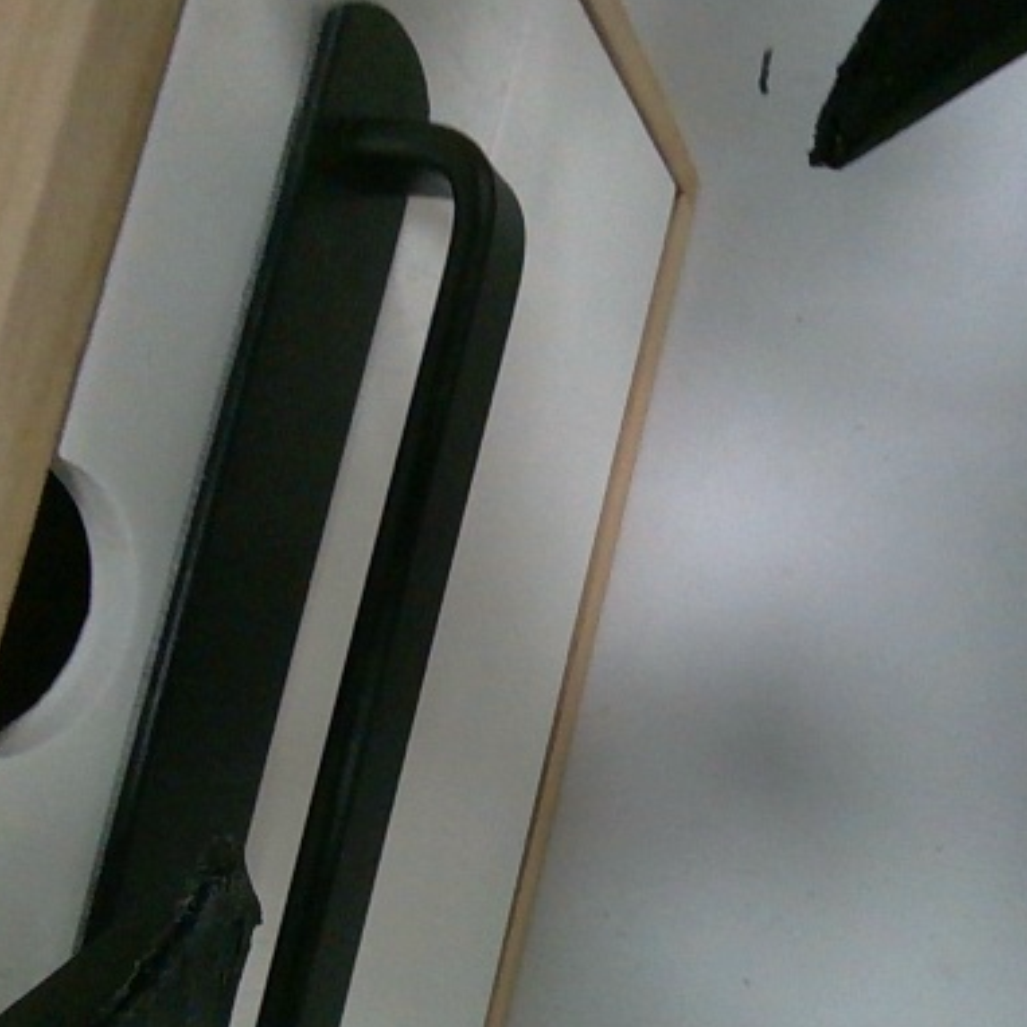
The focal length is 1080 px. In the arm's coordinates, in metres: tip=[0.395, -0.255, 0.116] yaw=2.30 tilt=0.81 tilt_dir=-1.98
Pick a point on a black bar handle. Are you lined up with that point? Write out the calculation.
Black bar handle: pixel (420, 154)
Where the gripper would land, going straight down: (896, 860)
Offset right in the image ≈ -0.052 m
Offset up in the image ≈ 0.112 m
Image right, in the arm's axes = (cos(yaw), sin(yaw)) = (cos(2.30), sin(2.30)) = (-0.666, 0.746)
Image up, in the arm's axes = (-sin(yaw), cos(yaw)) = (-0.746, -0.666)
Move = offset right * image right + offset up * image up = -0.052 * (-0.666, 0.746) + 0.112 * (-0.746, -0.666) = (-0.049, -0.113) m
Goal = tip + move = (0.395, -0.255) + (-0.049, -0.113) = (0.346, -0.368) m
Length of the move = sqrt((-0.049)^2 + (-0.113)^2) = 0.123 m
Lined up (within 0.02 m)? 0.123 >= 0.02, so no
